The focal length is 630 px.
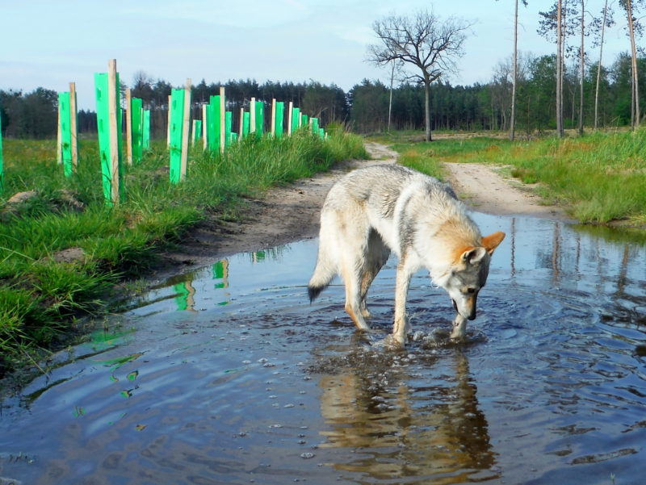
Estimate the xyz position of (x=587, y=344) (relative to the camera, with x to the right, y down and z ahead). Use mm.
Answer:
(1905, 739, 4512)

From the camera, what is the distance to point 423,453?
2998mm

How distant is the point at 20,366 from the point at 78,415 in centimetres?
99

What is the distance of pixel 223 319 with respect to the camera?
17.1 ft

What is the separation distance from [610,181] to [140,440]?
10.9 metres

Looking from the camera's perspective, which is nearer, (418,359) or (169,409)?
(169,409)

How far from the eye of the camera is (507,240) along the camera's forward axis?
868 centimetres

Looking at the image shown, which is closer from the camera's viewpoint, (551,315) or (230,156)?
(551,315)

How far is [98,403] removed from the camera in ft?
11.6

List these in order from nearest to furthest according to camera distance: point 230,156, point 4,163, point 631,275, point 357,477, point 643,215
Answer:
point 357,477, point 631,275, point 643,215, point 4,163, point 230,156

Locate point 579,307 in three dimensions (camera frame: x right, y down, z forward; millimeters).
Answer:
(2238, 564, 5469)

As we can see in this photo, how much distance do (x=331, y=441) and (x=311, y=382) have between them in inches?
33.1

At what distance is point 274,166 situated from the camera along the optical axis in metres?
14.2

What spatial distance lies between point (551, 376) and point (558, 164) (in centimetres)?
1328

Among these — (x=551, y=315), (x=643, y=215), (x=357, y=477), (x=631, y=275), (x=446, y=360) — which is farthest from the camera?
(x=643, y=215)

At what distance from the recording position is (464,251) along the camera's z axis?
13.9ft

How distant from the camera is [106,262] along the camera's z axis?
6.35 metres

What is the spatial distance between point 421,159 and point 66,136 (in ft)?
41.9

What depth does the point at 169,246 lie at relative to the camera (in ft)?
24.9

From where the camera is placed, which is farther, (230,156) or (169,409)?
(230,156)

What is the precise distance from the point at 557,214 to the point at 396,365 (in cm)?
785

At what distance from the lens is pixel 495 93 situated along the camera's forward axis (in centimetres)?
7881

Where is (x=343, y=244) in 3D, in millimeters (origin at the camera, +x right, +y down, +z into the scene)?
(173, 20, 5270)
